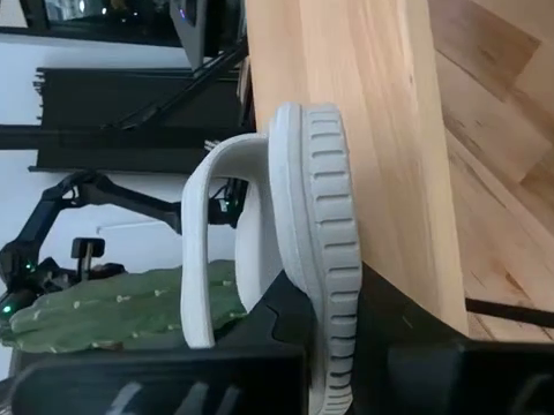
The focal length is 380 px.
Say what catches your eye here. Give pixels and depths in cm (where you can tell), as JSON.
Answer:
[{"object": "strap", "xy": [203, 219]}, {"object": "shelf board", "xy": [375, 127], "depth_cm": 16.4}]

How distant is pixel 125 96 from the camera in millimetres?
3393

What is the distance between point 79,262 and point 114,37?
3.447 meters

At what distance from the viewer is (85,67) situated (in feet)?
11.367

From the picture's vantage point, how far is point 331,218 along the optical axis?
0.084 metres

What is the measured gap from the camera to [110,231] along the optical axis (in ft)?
10.020

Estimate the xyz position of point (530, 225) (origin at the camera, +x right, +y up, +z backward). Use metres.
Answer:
(0.176, -0.012, -0.251)

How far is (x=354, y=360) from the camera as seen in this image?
0.075 meters

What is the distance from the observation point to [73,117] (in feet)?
10.751

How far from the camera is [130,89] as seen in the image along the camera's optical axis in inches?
134.63

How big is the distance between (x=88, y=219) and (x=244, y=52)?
2.761 m

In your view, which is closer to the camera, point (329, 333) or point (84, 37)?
point (329, 333)

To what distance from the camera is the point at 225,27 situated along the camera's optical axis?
3.328 ft

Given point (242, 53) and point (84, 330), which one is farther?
point (242, 53)

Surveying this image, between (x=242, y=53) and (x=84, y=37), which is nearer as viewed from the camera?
(x=242, y=53)

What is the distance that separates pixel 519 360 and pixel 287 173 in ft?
0.204

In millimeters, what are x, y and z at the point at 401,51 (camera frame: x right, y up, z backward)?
(49, 61, -145)

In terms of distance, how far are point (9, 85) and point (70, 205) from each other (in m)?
3.260
